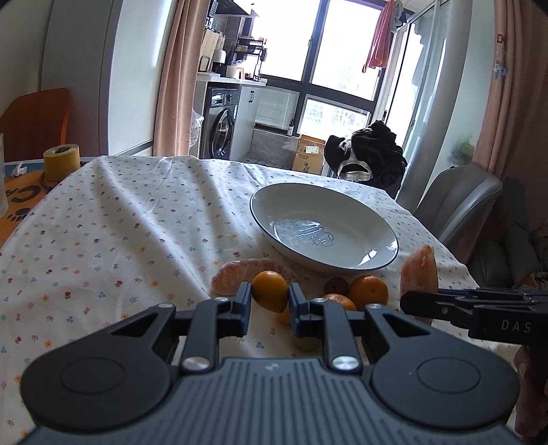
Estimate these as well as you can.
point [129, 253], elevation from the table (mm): 0
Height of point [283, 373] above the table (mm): 128
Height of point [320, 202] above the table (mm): 22
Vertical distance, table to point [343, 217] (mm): 16
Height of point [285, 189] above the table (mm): 32
